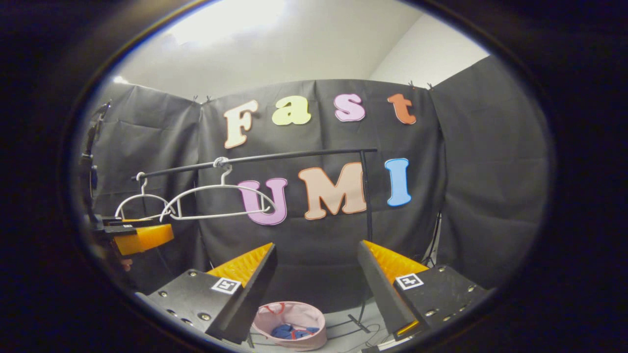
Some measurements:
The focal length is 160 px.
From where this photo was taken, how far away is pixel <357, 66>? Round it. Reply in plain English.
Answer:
Depth: 151 centimeters.
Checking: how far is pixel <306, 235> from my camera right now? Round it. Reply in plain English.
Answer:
Roughly 83 centimeters.
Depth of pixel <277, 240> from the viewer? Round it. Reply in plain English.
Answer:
Roughly 83 centimeters from the viewpoint.
